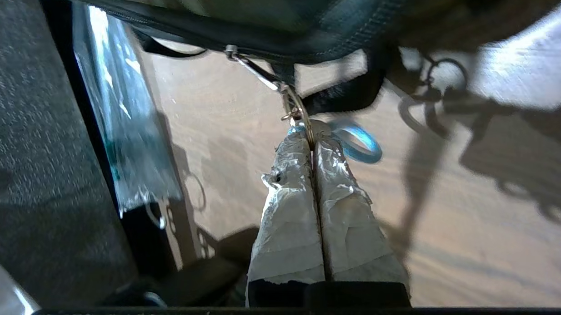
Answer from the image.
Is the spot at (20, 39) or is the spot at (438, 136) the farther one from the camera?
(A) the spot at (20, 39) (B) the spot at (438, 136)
A
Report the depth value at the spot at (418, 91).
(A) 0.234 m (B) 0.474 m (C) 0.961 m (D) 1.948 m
A
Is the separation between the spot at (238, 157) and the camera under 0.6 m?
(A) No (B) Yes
B
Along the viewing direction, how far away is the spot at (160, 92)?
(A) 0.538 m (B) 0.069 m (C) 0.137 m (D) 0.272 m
A
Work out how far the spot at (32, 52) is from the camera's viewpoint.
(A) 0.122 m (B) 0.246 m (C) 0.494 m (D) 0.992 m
C
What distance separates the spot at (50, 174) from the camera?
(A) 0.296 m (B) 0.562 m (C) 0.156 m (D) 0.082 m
B
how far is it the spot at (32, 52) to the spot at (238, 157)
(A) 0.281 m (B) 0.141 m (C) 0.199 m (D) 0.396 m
D
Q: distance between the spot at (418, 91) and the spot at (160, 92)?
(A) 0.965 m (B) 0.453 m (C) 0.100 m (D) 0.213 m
B
